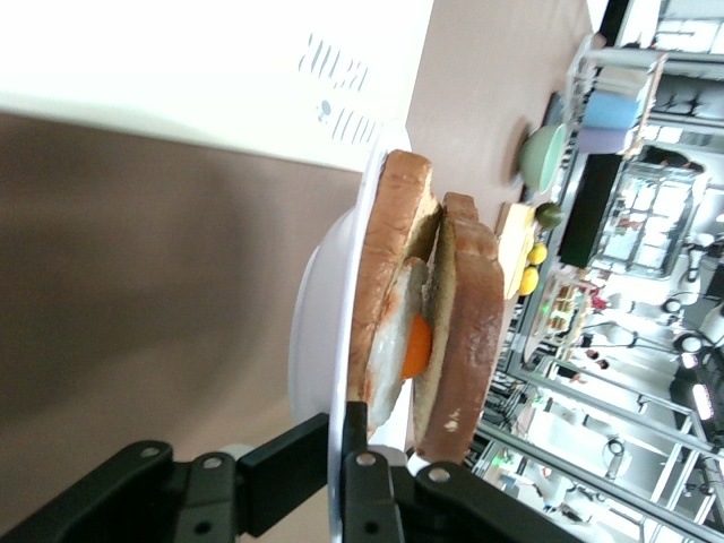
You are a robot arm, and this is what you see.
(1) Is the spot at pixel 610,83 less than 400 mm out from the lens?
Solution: No
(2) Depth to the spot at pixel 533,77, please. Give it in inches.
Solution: It's about 30.6 in away.
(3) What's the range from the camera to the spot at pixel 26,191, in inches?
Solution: It's 7.2 in away.
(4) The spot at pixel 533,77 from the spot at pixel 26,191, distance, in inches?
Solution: About 31.7 in apart.
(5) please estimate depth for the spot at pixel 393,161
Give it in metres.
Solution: 0.173 m from the camera.
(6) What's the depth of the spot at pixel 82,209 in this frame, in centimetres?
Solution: Maybe 20.5 cm.
